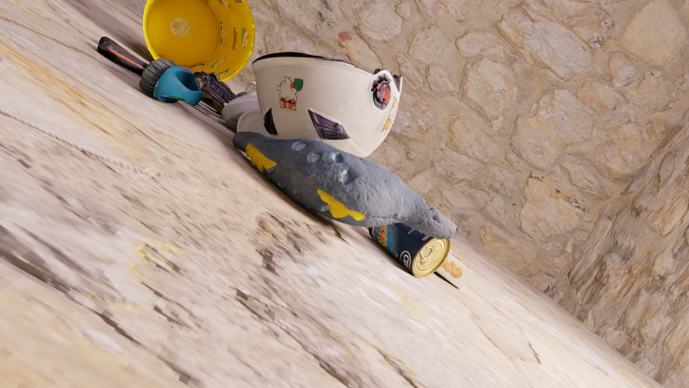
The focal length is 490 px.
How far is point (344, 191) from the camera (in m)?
0.631
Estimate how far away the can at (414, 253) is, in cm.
76.1
